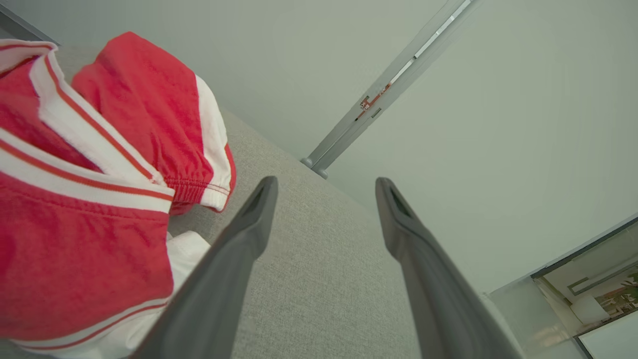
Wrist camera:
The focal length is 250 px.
What distance is there between point x=365, y=68 and the garment at x=100, y=164?
(A) 31 cm
(B) 8 cm
(C) 15 cm
(D) 62 cm
(D)
What's the distance to point x=200, y=113 from the camera position?
(A) 21 cm
(B) 42 cm
(C) 30 cm
(A)
For this image, determine the depth of point x=301, y=68.
(A) 35 cm
(B) 65 cm
(C) 19 cm
(B)
How far off is the garment at x=100, y=164 from whoever took this picture?
(A) 6 cm
(B) 13 cm
(B)
Okay, point x=365, y=68 versus point x=417, y=266: which one's closer to the camera?
(A) point x=365, y=68
(B) point x=417, y=266
(B)
In terms of depth, which comes first from the camera: point x=84, y=219 or point x=520, y=149?
(A) point x=520, y=149
(B) point x=84, y=219
(B)
What's the depth of point x=371, y=338 in this frame?
(A) 12 cm
(B) 27 cm
(B)
